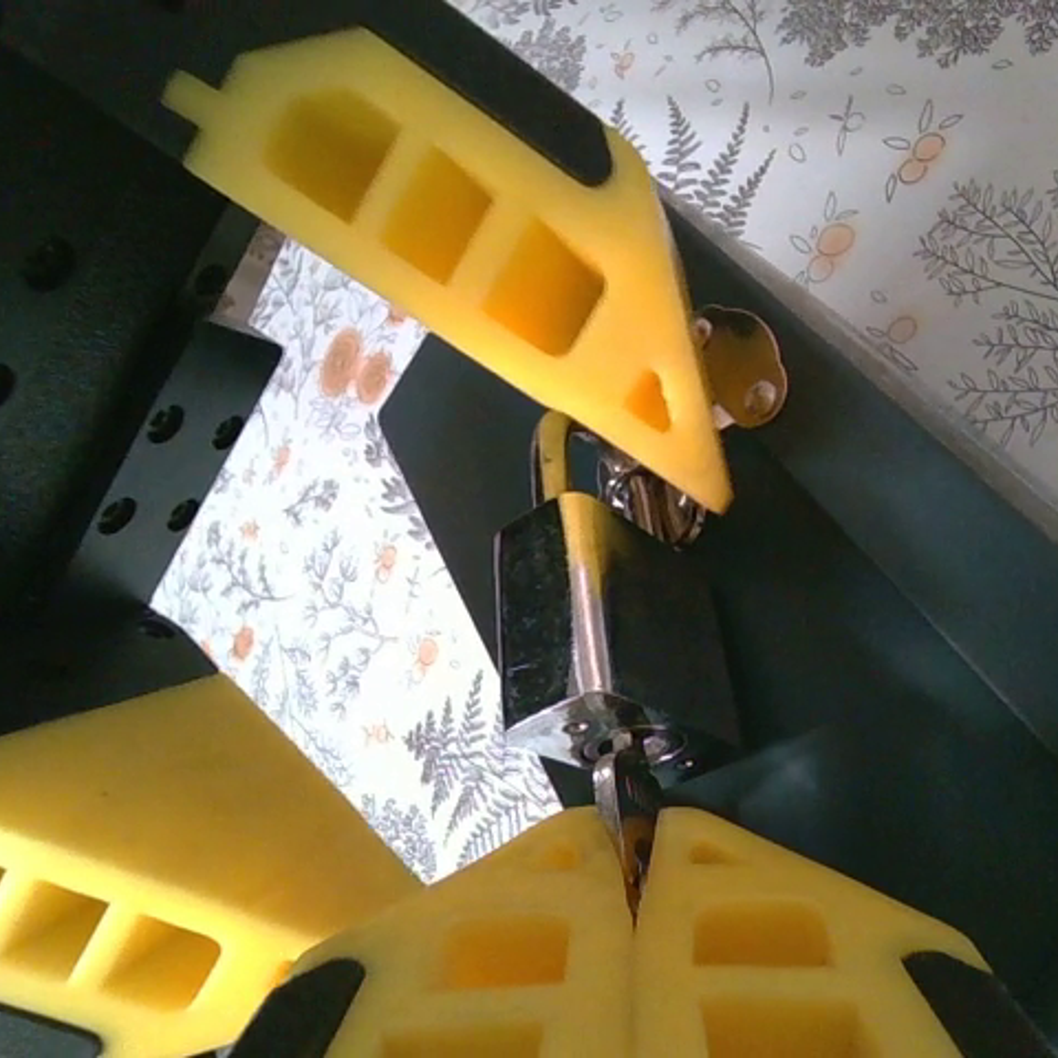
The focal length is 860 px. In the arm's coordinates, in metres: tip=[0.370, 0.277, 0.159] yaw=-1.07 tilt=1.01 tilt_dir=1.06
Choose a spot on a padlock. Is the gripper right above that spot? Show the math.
Padlock: at (611, 629)
Where the gripper would land: (1032, 847)
Gap right in the image ≈ 0.000 m
Gap up in the image ≈ 0.025 m
Image right, in the arm's axes = (cos(yaw), sin(yaw)) = (cos(-1.07), sin(-1.07)) = (0.480, -0.877)
Image up, in the arm's axes = (-sin(yaw), cos(yaw)) = (0.877, 0.480)
Move = gap right × image right + gap up × image up = 0.000 × (0.480, -0.877) + 0.025 × (0.877, 0.480) = (0.022, 0.012) m
Goal = tip + move = (0.370, 0.277) + (0.022, 0.012) = (0.392, 0.289) m
Length of the move = √(0.022² + 0.012²) = 0.025 m
Lined up (within 0.02 m)? 0.025 ≥ 0.02, so no
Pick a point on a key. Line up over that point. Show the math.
Key: at (620, 790)
Where the gripper would land: (1032, 847)
Gap right in the image ≈ 0.002 m
Gap up in the image ≈ 0.007 m
Image right, in the arm's axes = (cos(yaw), sin(yaw)) = (cos(-1.07), sin(-1.07)) = (0.480, -0.877)
Image up, in the arm's axes = (-sin(yaw), cos(yaw)) = (0.877, 0.480)
Move = gap right × image right + gap up × image up = 0.002 × (0.480, -0.877) + 0.007 × (0.877, 0.480) = (0.007, 0.002) m
Goal = tip + move = (0.370, 0.277) + (0.007, 0.002) = (0.377, 0.279) m
Length of the move = √(0.007² + 0.002²) = 0.007 m
Already lined up (within 0.02 m)? 0.007 < 0.02, so yes
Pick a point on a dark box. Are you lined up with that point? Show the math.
Dark box: at (946, 728)
Where the gripper would land: (1032, 847)
Gap right in the image ≈ 0.028 m, ignoring height (the point only appears left of the landing spot because of the viewpoint)
Gap up in the image ≈ 0.013 m
Image right, in the arm's axes = (cos(yaw), sin(yaw)) = (cos(-1.07), sin(-1.07)) = (0.480, -0.877)
Image up, in the arm's axes = (-sin(yaw), cos(yaw)) = (0.877, 0.480)
Move = gap right × image right + gap up × image up = 0.028 × (0.480, -0.877) + 0.013 × (0.877, 0.480) = (0.025, -0.018) m
Goal = tip + move = (0.370, 0.277) + (0.025, -0.018) = (0.395, 0.259) m
Length of the move = √(0.025² + (-0.018)²) = 0.031 m
Lined up (within 0.02 m)? 0.031 ≥ 0.02, so no
